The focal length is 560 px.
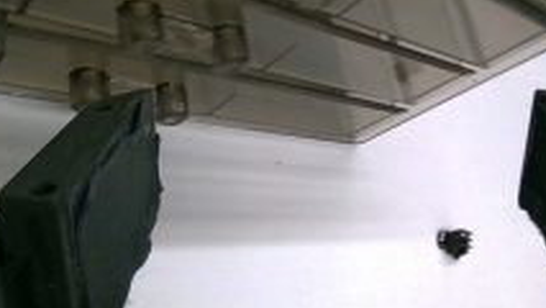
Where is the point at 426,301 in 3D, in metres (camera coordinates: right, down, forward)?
(0.068, 0.064, 0.242)

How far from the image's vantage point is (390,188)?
0.254 meters

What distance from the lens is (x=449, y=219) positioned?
0.904 ft

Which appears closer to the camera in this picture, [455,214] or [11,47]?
[11,47]

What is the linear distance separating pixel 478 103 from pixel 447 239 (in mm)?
116

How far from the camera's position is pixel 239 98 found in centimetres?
18.6

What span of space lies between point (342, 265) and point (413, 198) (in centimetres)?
6.3

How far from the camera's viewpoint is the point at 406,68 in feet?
0.603

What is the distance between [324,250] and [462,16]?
4.01 inches

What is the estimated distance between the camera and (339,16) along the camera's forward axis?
0.148 metres

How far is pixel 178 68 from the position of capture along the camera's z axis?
0.159 metres

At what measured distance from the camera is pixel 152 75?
161 millimetres

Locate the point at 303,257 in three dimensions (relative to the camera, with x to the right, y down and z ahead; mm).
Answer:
(12, 38, 206)

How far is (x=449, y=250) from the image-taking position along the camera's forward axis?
10.25 inches

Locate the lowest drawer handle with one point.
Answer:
(126, 88)

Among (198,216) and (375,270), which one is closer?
(198,216)

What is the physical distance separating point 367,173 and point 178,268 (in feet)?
0.347

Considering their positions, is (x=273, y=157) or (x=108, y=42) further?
(x=273, y=157)
